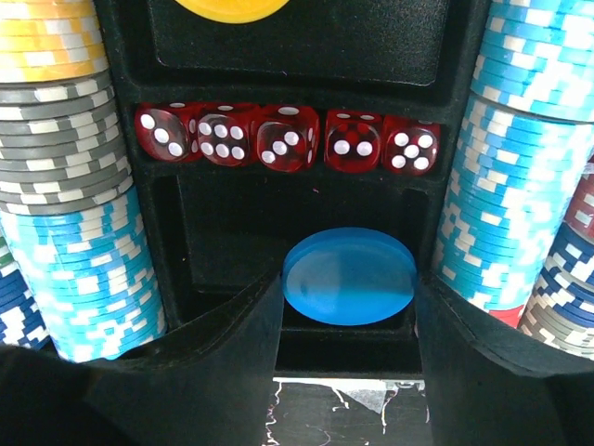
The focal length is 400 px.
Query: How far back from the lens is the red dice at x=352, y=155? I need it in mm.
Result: 128 millimetres
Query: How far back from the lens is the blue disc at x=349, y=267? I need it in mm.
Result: 142 millimetres
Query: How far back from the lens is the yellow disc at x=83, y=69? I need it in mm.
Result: 103 millimetres
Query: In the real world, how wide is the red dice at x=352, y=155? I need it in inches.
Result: 0.7 inches
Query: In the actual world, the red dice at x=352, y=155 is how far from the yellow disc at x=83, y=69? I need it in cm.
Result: 7.6 centimetres
